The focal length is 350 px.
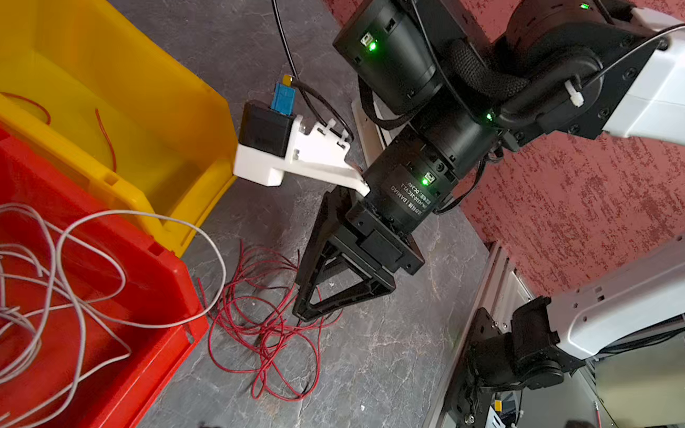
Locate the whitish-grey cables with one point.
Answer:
(3, 277)

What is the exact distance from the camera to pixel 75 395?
0.778 ft

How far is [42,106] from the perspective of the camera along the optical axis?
1.018 feet

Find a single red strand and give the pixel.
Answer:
[105,142]

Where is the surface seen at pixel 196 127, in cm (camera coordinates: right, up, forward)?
(-12.2, 6.8, 33.5)

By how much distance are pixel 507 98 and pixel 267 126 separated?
15.1 cm

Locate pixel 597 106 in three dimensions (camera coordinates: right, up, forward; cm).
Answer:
(15.7, 6.2, 20.1)

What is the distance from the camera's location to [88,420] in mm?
207

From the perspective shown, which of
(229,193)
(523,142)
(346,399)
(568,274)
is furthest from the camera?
(568,274)

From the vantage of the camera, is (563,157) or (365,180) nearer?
(365,180)

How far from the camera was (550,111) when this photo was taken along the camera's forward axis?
0.20 m

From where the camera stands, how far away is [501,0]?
0.58m

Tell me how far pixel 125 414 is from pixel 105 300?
75mm

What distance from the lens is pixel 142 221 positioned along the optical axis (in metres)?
0.25

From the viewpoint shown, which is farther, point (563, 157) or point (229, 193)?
point (563, 157)

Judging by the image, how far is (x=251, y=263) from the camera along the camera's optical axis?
35.6 cm

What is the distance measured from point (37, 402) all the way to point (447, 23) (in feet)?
1.04

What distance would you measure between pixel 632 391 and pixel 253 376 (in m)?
0.82

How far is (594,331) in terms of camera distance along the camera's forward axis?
0.34m
